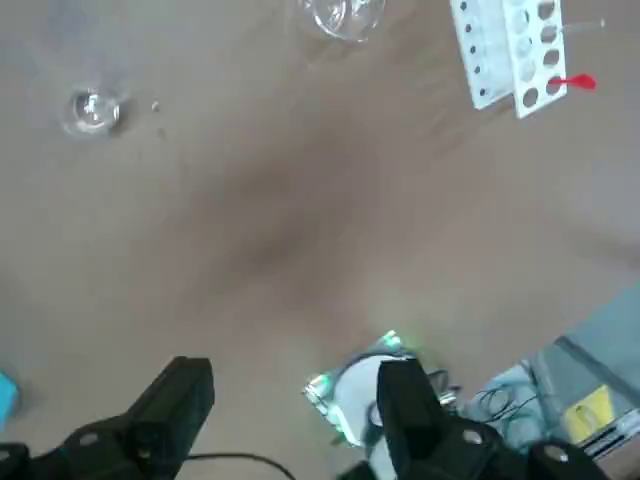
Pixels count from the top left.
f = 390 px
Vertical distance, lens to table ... 0.512 m
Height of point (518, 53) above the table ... 0.097 m
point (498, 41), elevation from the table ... 0.041 m
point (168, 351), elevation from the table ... 0.000 m
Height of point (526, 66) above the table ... 0.097 m
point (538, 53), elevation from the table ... 0.098 m
